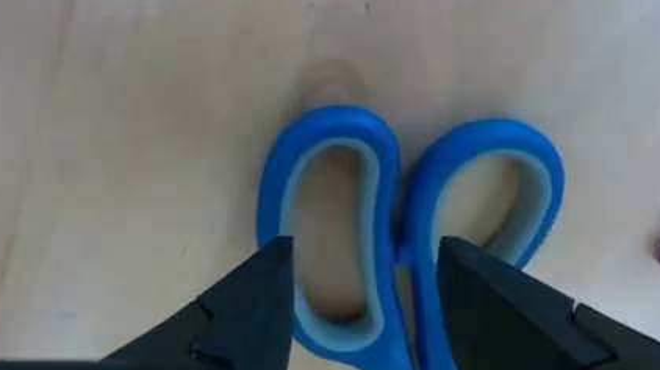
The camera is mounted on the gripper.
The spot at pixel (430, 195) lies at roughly 11.8 cm from the camera.
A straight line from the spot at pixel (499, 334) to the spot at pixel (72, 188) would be 9.1 cm long.
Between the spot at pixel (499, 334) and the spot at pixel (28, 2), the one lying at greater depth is the spot at pixel (28, 2).
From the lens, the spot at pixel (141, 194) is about 11.3 cm away.
